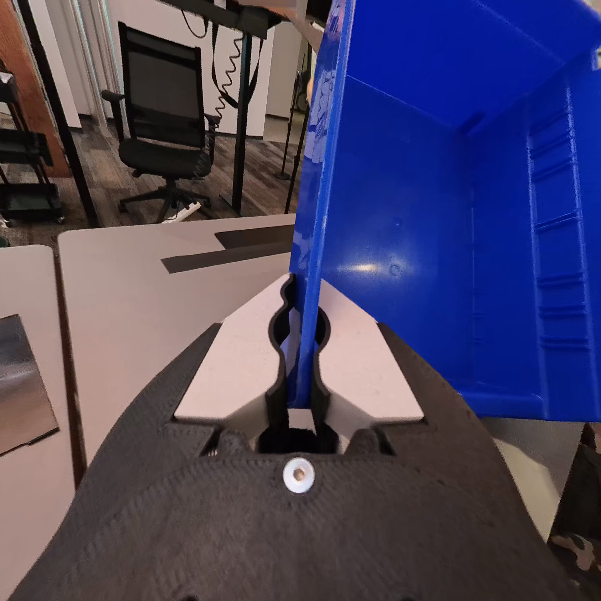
Let me check the distance from the blue bin @ (439, 227) to the table @ (146, 276).
44.3 cm.

From the camera's point of view, is the table @ (146, 276) or the point at (456, 140) farther away?
The table @ (146, 276).

does the point at (36, 370) sit closer to the lens than the blue bin @ (439, 227) does
True or false?
False.

Going by depth from the camera, is the point at (282, 140) the nearer one relative to the point at (235, 203)? True or false?
False.

